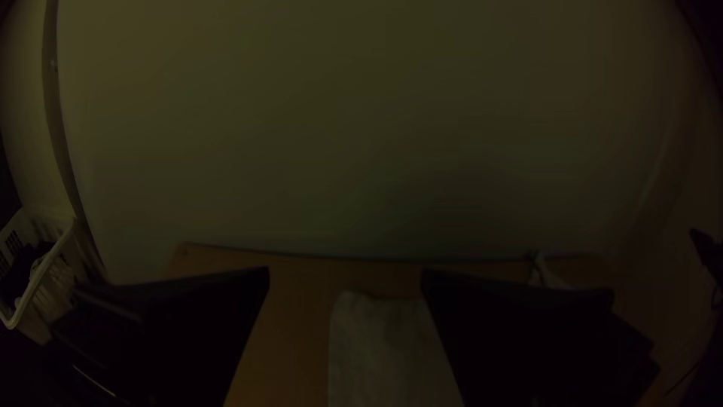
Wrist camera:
How much further away from here is point (409, 251) than point (269, 108)?
Answer: Just about 16.8 cm.
Checking: how far is point (419, 179) from my camera right now?
Answer: Somewhere near 40.2 cm.
Point (216, 141) — depth?
Answer: It's roughly 34.8 cm from the lens.
Range to point (428, 60)?
Answer: 29.4 cm or so.
How far away from the viewer does point (144, 276) sit?
Answer: It's roughly 52.7 cm from the lens.
What's the depth of point (394, 293) in this frame?
Answer: Roughly 42.1 cm from the viewpoint.
Determine the distance from point (394, 293) to point (216, 141).
Answer: About 37.6 cm, straight-line.
